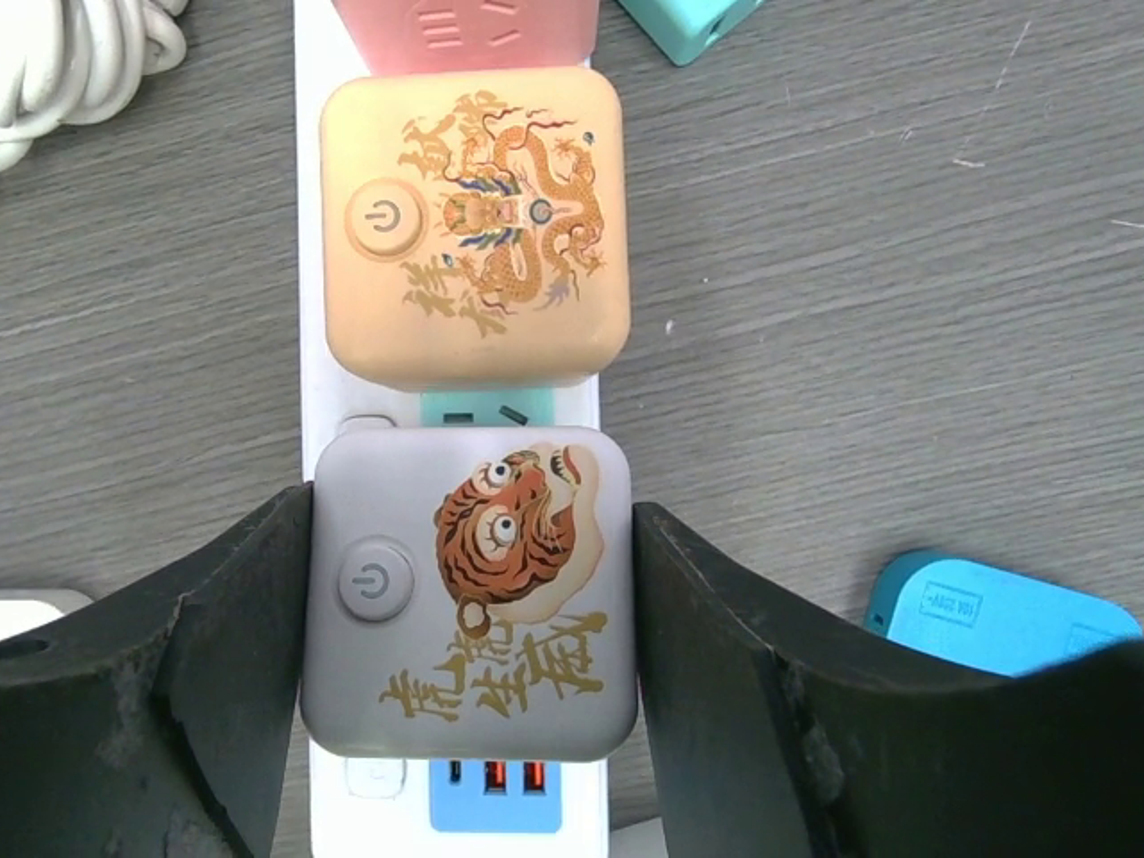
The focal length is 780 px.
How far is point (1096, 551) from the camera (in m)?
0.21
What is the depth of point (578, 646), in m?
0.12
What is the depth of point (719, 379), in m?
0.22
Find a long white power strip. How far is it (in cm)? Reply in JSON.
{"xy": [370, 794], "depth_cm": 20.1}
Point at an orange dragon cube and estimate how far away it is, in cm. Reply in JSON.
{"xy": [471, 159], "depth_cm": 14.2}
